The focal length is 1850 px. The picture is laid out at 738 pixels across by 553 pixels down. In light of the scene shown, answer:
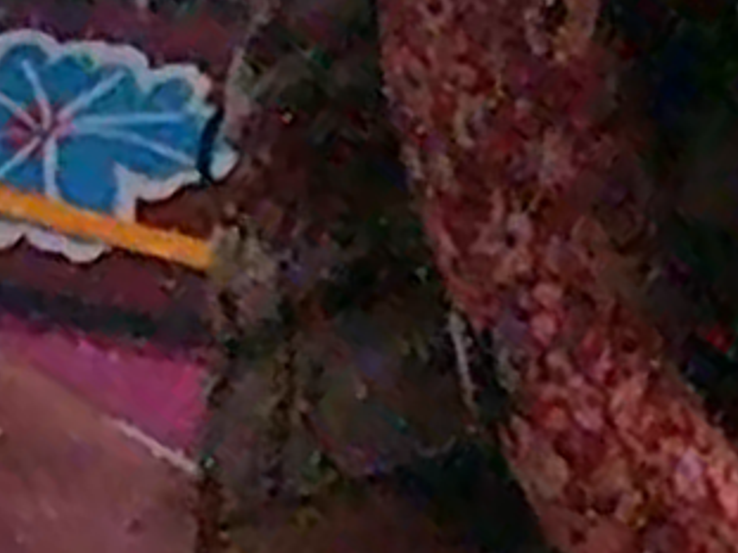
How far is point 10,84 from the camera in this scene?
79.1 cm

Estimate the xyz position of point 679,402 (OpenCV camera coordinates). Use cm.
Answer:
(5.1, 2.0, 30.5)

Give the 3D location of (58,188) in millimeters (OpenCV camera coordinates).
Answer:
(-136, -39, 807)

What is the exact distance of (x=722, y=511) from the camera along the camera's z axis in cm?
31.3

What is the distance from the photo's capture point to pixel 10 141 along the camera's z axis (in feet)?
2.606

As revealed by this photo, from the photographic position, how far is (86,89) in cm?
79.6

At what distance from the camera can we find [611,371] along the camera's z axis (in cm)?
30.9

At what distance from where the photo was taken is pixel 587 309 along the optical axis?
0.982 feet

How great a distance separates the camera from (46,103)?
0.806 m

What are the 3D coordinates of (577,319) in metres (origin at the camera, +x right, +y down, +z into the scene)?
(0.034, 0.007, 0.303)

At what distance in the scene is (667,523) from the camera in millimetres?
320

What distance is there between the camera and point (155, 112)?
0.803 m
